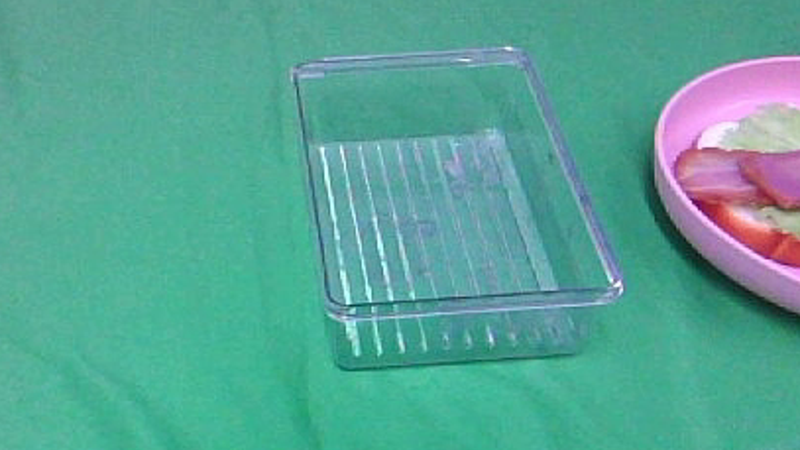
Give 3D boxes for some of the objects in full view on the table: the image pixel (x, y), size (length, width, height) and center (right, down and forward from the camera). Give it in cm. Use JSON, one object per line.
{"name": "clear plastic tray", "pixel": [453, 215], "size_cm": [18.7, 13.0, 4.5], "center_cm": [1.8, -1.1, 51.8]}

